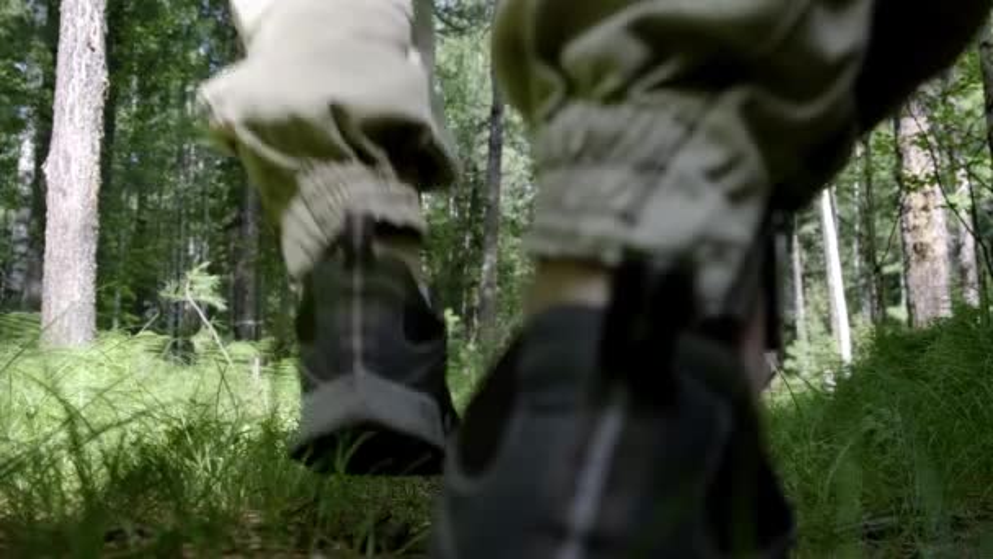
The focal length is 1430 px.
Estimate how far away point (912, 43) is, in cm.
92.8
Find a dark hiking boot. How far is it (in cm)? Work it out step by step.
Pixel: (369, 366)
Edge pixels: (353, 219), (386, 474)
Span in pixels = √((386 − 353)² + (474 − 219)²) = 257 px
Real span ≈ 18.2 cm
Depth = focal length × real span ÷ span in pixels = 1430 × 18.2 ÷ 257 = 101.3 cm
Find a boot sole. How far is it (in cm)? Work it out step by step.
Pixel: (369, 429)
Edge pixels: (301, 424), (445, 435)
Span in pixels = √((445 − 301)² + (435 − 424)²) = 144 px
Real span ≈ 10.1 cm
Depth = focal length × real span ÷ span in pixels = 1430 × 10.1 ÷ 144 = 100.3 cm
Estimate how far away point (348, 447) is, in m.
1.014
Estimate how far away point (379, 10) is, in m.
1.069
